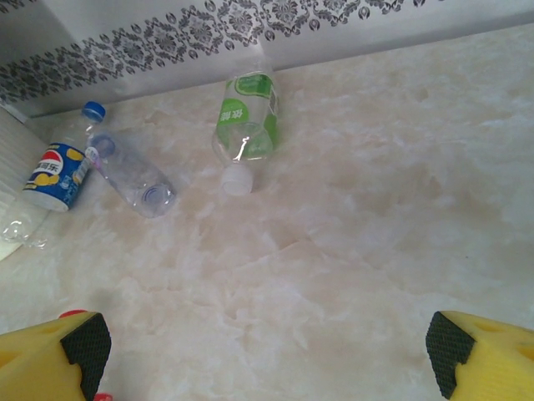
moving the gripper 0.2 m forward: do the fingertips end up short of the green label @ 253,85?
Yes.
Compared with the green label @ 253,85, is the gripper farther left?
No.
Which direction in the image, down or up, should the bottle @ 52,185 be moved toward the green label @ 253,85?
Up.
Lateral alignment with the bottle @ 52,185: which direction should the gripper move?
Left.
Would the gripper's fingertips be short of the bottle @ 52,185 after a 0.1 m push forward?
Yes.
